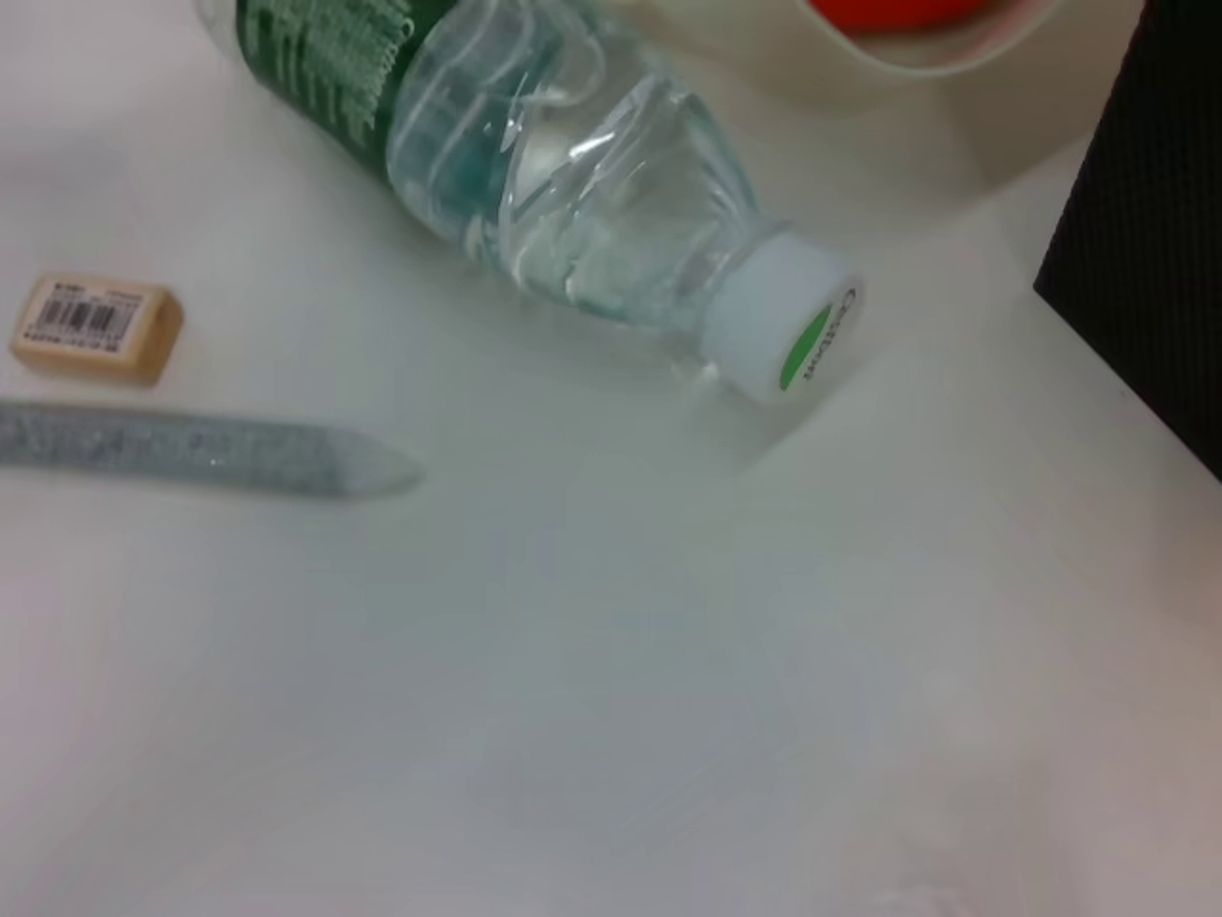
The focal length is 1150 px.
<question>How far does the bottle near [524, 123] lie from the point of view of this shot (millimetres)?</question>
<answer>235 mm</answer>
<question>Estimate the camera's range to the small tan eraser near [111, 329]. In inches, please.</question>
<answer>10.6 in</answer>
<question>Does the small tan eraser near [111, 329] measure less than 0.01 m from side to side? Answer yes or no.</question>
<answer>no</answer>
